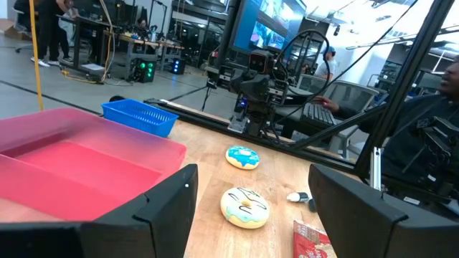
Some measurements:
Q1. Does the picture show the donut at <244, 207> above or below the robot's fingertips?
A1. Below.

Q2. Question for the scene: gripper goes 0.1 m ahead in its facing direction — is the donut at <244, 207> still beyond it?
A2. Yes.

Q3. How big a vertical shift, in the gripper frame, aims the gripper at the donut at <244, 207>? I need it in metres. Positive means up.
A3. -0.183

